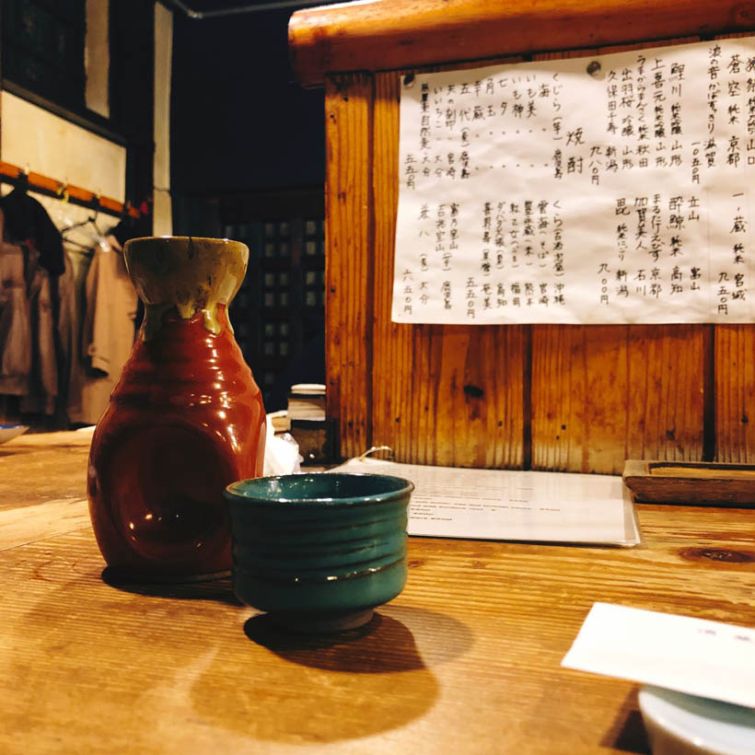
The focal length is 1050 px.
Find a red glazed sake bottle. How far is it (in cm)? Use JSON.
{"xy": [176, 419], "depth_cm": 45.8}
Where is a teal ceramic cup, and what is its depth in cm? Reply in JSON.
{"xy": [319, 546], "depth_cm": 40.4}
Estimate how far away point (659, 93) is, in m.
0.67
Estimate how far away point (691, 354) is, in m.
0.67
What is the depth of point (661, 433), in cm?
67.1
